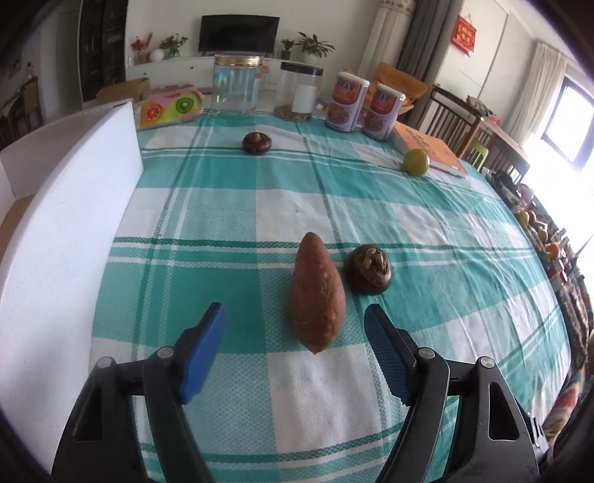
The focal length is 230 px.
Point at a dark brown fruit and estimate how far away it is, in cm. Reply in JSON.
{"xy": [367, 271], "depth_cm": 17.8}
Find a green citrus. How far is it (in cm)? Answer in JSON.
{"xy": [416, 161], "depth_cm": 34.0}
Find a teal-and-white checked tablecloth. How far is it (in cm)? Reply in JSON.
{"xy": [237, 207], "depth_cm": 22.8}
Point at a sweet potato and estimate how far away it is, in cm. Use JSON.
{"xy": [317, 292], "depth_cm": 14.5}
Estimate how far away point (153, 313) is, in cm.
14.5
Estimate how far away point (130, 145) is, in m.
0.187
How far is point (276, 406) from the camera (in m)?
0.125
